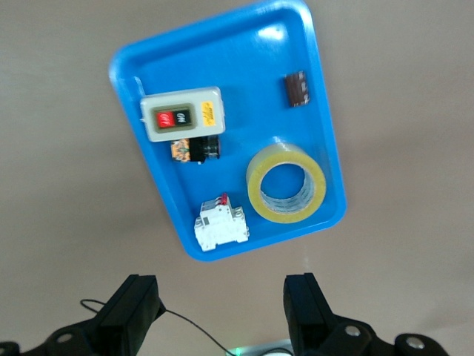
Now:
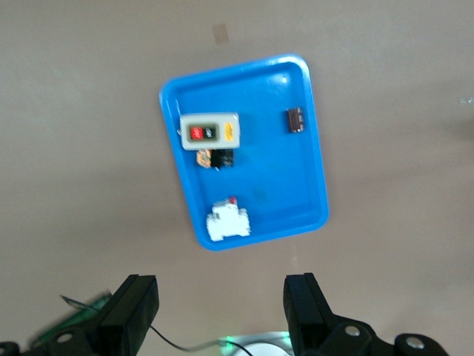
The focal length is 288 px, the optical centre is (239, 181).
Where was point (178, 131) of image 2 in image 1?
[142, 119]
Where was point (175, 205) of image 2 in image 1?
[153, 209]
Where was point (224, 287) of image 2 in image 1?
[225, 297]
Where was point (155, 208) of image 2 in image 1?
[130, 215]
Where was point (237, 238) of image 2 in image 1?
[233, 245]
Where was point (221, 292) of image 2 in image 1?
[221, 303]
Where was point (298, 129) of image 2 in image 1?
[301, 101]
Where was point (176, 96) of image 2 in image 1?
[134, 71]
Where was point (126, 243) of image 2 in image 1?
[101, 259]
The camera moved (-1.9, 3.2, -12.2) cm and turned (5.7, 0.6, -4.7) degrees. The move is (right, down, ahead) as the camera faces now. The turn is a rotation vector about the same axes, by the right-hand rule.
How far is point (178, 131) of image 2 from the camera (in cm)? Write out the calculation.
Match in image 1: (142, 119)
Lens distortion: small
Without the rotation = (142, 119) rotated by (-5.7, -0.6, 4.7) degrees = (145, 141)
Disparity in x = 145 − 178 = -33 px
Pixels from centre = 145 − 239 = -94 px
Depth = (focal length × move right − pixels from centre × move ahead) ÷ disparity = (288 × (-1.9) − (-94) × (-12.2)) ÷ (-33) = (-547.2 − 1146.8) ÷ (-33) = -1694 ÷ (-33) = 51.3 cm
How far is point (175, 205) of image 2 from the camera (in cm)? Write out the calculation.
Match in image 1: (153, 209)
Lens distortion: small
Without the rotation = (153, 209) rotated by (-5.7, -0.6, 4.7) degrees = (145, 231)
Disparity in x = 145 − 175 = -30 px
Pixels from centre = 145 − 239 = -94 px
Depth = (focal length × move right − pixels from centre × move ahead) ÷ disparity = (288 × (-1.9) − (-94) × (-12.2)) ÷ (-30) = (-547.2 − 1146.8) ÷ (-30) = -1694 ÷ (-30) = 56.5 cm
